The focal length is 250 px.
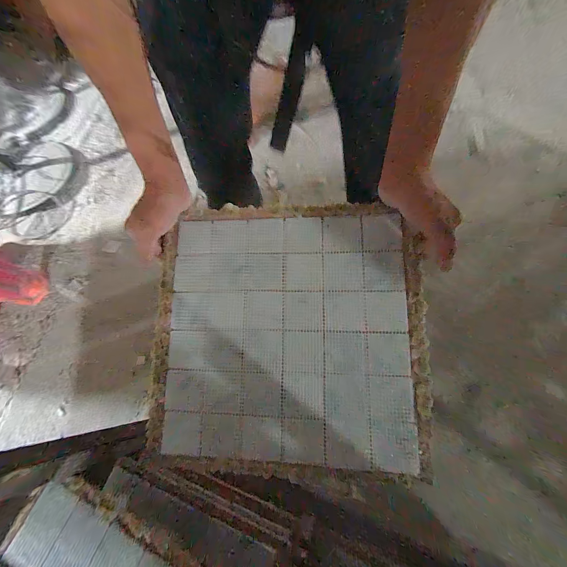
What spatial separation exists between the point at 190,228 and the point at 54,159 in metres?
1.19

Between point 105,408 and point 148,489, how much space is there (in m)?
0.54

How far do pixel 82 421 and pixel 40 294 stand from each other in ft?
1.53

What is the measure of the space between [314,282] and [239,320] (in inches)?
4.35

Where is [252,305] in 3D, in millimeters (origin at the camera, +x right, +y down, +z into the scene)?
(-40, 29, 324)

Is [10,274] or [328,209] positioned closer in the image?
[328,209]

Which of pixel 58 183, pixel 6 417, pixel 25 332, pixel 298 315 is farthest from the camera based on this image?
pixel 58 183

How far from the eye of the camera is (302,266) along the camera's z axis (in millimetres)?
329

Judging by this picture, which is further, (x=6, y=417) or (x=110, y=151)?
(x=110, y=151)

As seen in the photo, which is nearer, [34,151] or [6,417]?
[6,417]

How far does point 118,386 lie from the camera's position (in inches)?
29.20

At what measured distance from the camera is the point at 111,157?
1085 millimetres

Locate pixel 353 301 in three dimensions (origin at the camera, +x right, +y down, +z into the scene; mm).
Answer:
(88, 22, 312)

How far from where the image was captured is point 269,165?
3.133 ft

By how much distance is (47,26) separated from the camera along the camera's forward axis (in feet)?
4.35

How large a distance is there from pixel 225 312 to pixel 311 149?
82.4 centimetres

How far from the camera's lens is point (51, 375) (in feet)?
2.50

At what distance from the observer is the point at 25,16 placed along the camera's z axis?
126.4 centimetres

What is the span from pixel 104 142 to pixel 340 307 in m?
1.37

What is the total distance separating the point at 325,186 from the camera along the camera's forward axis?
92.0 cm

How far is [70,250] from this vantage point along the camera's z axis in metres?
0.91

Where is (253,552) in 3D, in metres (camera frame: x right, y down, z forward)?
(-0.032, 0.283, 0.260)

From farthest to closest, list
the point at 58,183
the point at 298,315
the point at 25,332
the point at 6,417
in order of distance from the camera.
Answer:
the point at 58,183 > the point at 25,332 > the point at 6,417 > the point at 298,315
